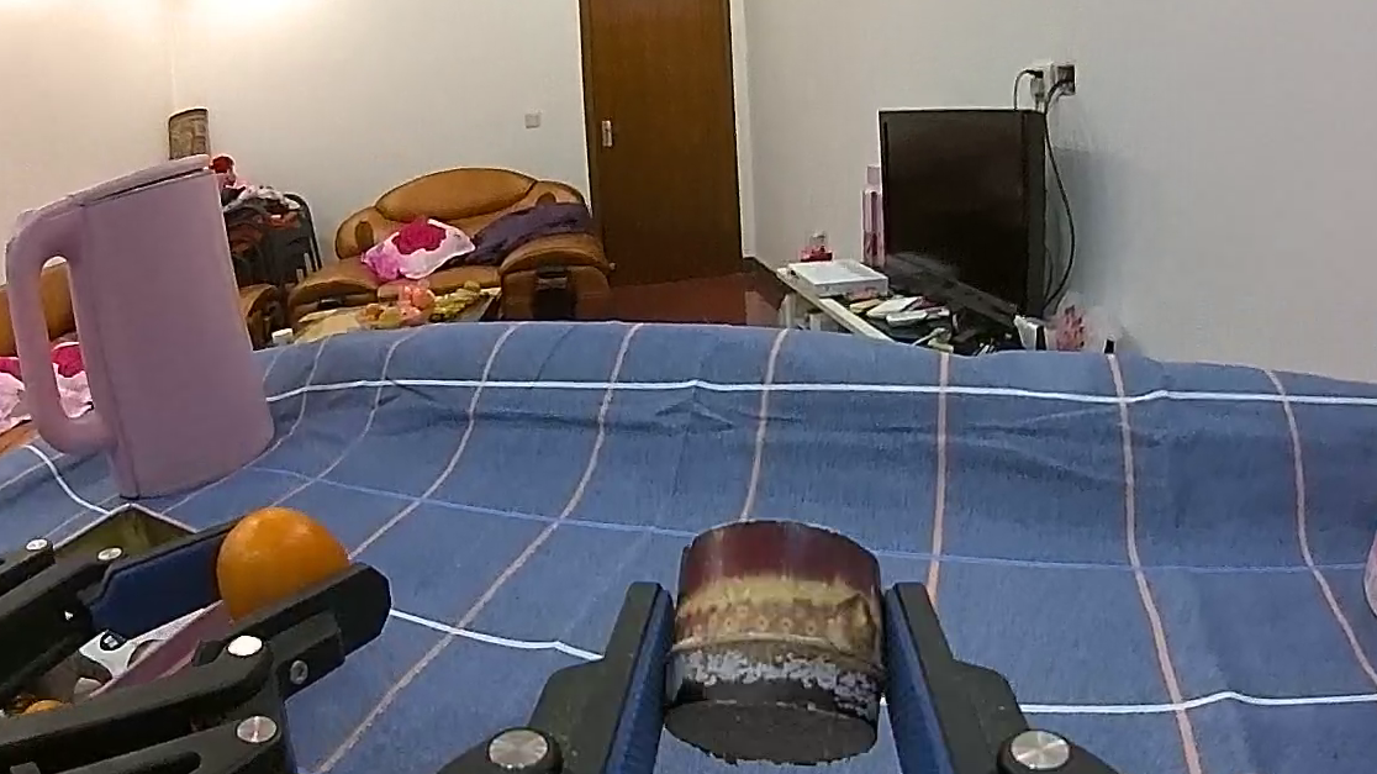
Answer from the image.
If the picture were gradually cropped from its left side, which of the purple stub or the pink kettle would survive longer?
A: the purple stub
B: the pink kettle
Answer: A
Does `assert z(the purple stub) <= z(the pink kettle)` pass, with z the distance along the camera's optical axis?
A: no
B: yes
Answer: B
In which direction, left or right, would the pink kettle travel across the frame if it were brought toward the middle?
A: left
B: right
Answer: B
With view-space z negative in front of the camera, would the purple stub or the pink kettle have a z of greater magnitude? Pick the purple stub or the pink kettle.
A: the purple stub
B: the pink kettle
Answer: B
